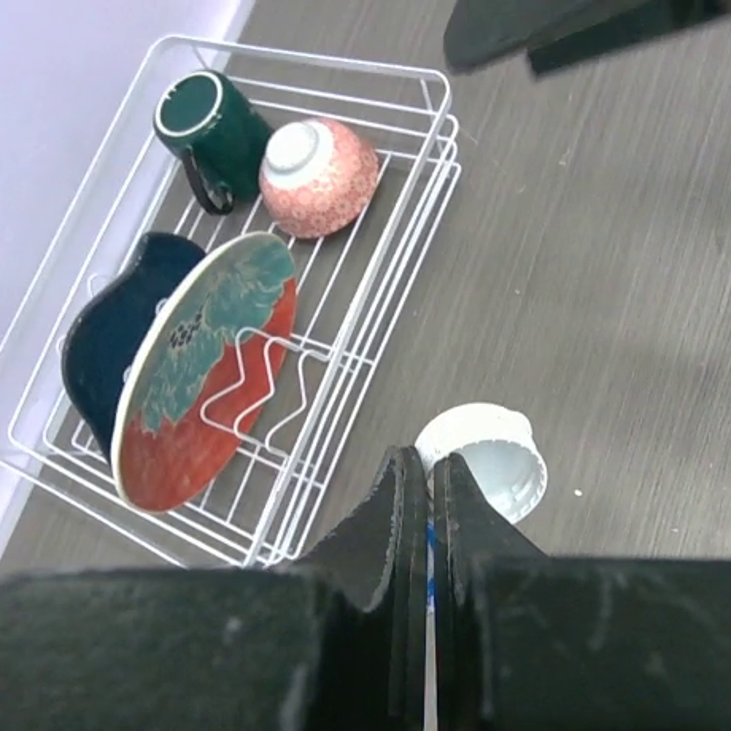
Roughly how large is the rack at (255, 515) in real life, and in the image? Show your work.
True size ≈ 51.8 cm
Edges: (115, 530), (312, 56)
Size in the image = sqrt((312 - 115)^2 + (530 - 56)^2) = 513 px
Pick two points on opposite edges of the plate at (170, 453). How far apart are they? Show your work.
True size ≈ 20.6 cm
Edges: (136, 508), (273, 235)
Size in the image = sqrt((273 - 136)^2 + (508 - 235)^2) = 305 px
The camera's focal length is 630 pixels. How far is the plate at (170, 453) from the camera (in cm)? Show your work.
Distance = focal length * true size / size in the image = 630 * 20.6 / 305 = 42.6 cm
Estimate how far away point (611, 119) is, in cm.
53.9
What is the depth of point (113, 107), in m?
0.62
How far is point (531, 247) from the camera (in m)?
0.53
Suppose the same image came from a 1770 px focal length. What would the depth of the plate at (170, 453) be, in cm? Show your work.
Distance = focal length * true size / size in the image = 1770 * 20.6 / 305 = 119.5 cm
